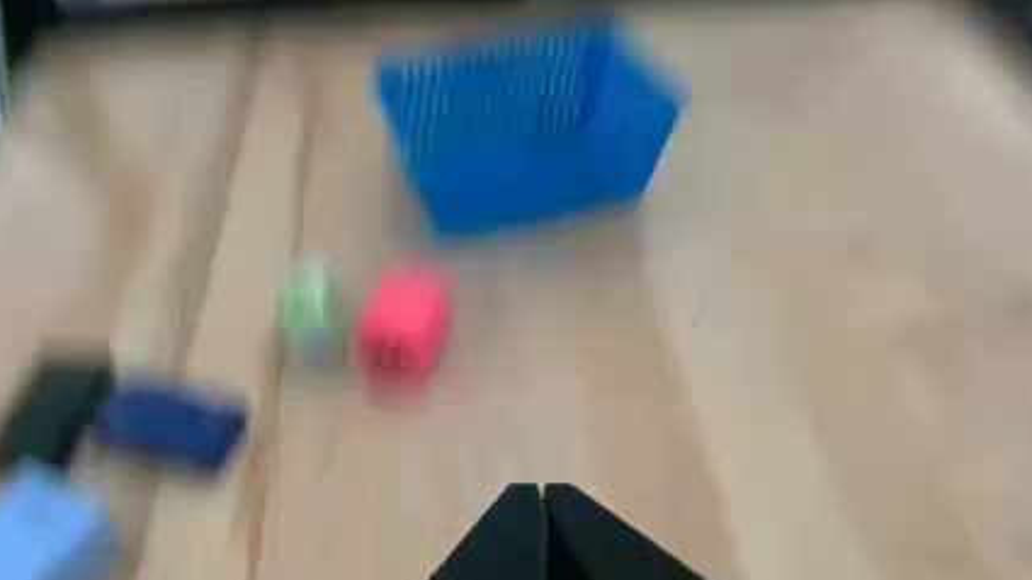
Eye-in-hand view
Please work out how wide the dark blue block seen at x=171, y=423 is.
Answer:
I'd say 33 millimeters.
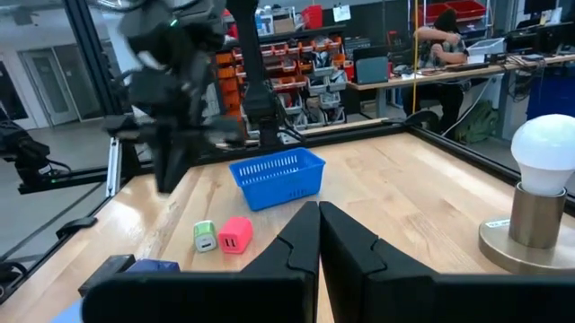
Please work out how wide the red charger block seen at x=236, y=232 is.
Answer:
I'd say 48 millimeters.
